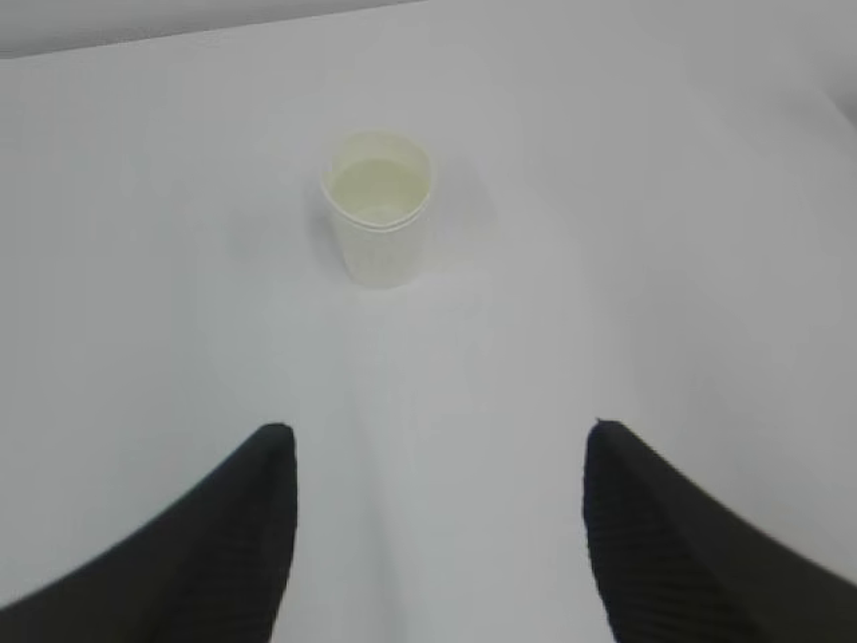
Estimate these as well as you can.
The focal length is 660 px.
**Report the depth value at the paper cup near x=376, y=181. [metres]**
The paper cup near x=376, y=181 sits about 0.434 m away.

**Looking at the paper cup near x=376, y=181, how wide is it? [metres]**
Somewhere near 0.055 m.

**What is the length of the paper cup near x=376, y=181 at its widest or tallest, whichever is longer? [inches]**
4.0 in or so.

